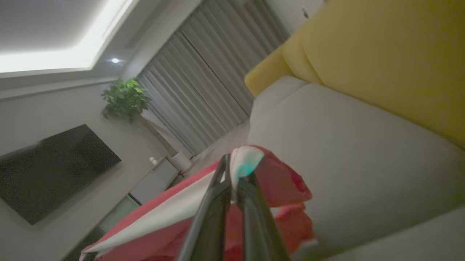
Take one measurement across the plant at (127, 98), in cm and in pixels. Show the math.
Real span: about 79.9 cm
Opposite edges: (107, 118), (141, 85)
Span in the image = sqrt((141 - 107)^2 + (118 - 85)^2) = 47 px
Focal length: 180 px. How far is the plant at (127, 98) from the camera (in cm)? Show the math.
Depth = focal length * real span / span in the image = 180 * 79.9 / 47 = 306.0 cm
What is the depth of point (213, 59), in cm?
332.7
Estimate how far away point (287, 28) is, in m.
2.844
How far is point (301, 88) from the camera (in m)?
1.249
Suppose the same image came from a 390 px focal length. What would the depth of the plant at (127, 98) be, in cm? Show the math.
Depth = focal length * real span / span in the image = 390 * 79.9 / 47 = 663.0 cm
